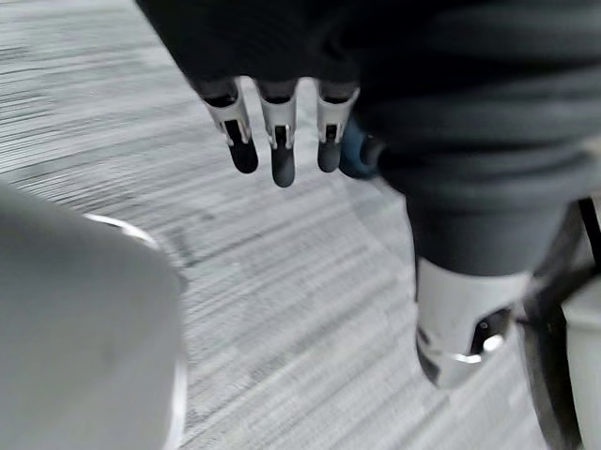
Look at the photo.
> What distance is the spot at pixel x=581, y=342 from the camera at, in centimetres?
78.1 cm
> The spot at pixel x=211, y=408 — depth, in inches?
20.4 in
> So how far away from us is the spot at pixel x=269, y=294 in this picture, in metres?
0.590 m
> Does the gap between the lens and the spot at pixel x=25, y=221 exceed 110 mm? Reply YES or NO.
YES
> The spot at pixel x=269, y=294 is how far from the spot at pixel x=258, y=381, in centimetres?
16.8 cm
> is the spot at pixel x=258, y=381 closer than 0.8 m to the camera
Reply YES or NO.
YES
